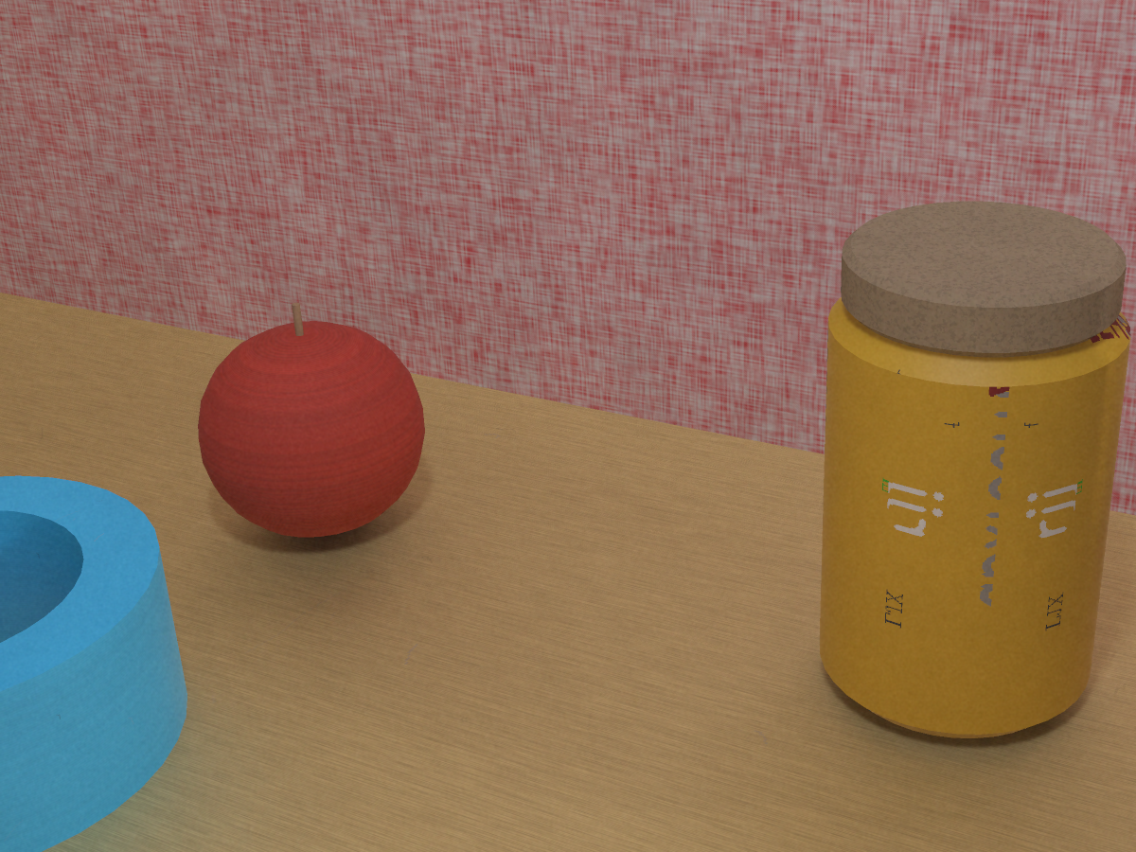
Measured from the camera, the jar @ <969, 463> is 15 inches away.
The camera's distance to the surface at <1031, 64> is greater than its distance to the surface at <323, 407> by 6 inches.
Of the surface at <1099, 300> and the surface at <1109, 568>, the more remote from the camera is the surface at <1109, 568>.
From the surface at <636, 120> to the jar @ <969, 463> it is 15 inches.
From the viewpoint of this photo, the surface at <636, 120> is 28 inches away.
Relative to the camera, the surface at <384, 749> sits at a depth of 17 inches.
